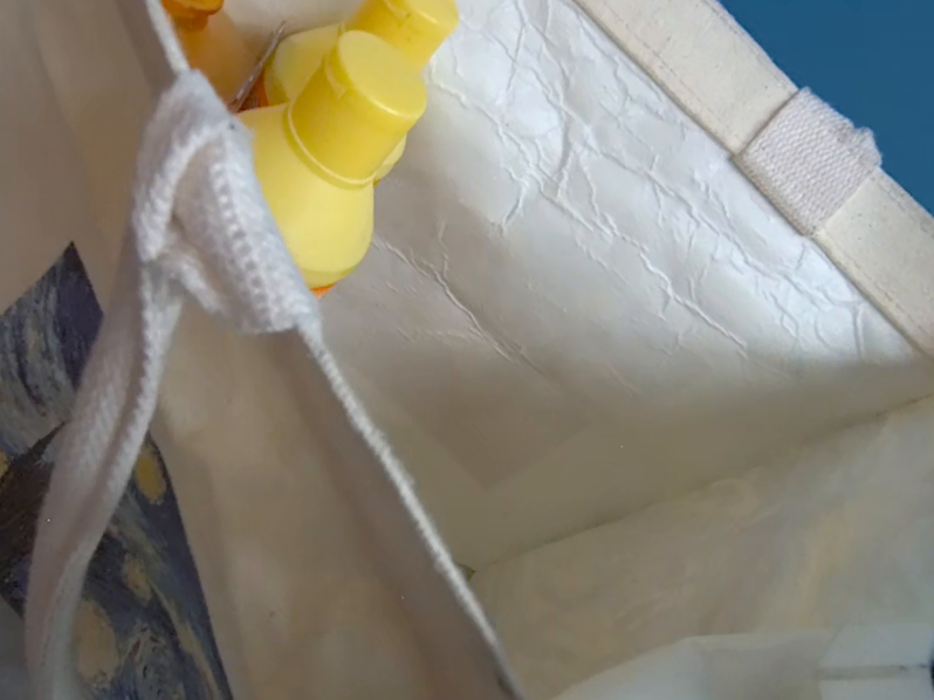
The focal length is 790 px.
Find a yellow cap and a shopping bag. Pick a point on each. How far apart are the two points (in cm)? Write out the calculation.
Yellow cap: at (355, 112), depth ≈ 20.2 cm
Shopping bag: at (574, 342), depth ≈ 33.0 cm
Difference in the image plane ≈ 10.9 cm
Depth difference = 33.0 − 20.2 = 12.8 cm
Straight-line distance = √(difference in the image plane² + depth difference²) = √(10.9² + 12.8²) = 16.8 cm
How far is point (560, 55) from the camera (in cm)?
28.0
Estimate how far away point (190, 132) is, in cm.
9.1
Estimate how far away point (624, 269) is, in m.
0.30
